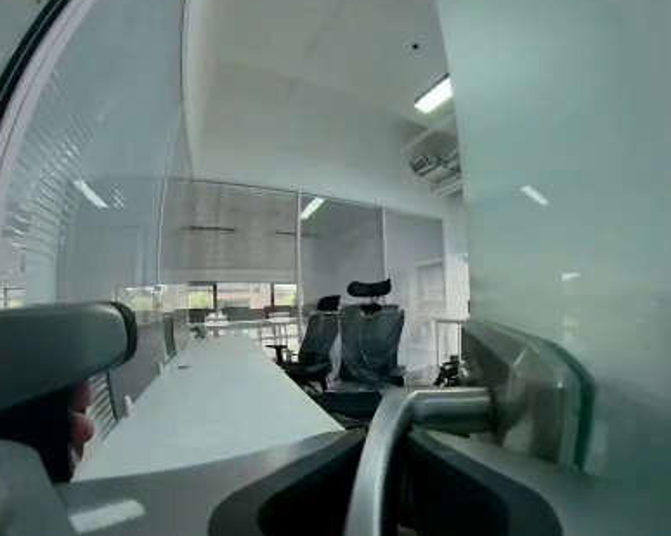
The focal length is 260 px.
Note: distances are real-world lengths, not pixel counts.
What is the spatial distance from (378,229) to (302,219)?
111.8 cm

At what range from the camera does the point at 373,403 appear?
1.42m

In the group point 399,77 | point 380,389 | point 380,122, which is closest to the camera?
point 380,389

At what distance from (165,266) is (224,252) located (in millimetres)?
1476

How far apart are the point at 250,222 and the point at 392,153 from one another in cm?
239.9

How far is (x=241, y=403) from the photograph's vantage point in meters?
0.80

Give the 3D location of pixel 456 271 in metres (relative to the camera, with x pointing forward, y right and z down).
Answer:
(4.324, 2.135, 0.022)

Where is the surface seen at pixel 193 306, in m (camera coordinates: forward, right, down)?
(2.965, -1.661, 0.400)

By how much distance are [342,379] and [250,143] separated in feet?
9.57

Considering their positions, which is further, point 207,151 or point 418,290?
point 418,290

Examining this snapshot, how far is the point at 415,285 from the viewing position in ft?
13.16

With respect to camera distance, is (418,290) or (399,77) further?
(418,290)

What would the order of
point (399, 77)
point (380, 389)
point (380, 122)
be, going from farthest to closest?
point (380, 122) → point (399, 77) → point (380, 389)

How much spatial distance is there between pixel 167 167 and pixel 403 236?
3.21m

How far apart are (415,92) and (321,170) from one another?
164.5cm

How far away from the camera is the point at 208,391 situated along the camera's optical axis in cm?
93.9

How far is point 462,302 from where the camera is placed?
14.091 feet

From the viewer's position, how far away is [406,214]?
4.03 meters

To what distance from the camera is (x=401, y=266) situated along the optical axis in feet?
12.86

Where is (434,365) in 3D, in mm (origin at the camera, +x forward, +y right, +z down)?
(4013, 1645, 1646)

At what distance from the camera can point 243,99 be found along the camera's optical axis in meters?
3.12

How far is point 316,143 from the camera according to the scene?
11.495ft
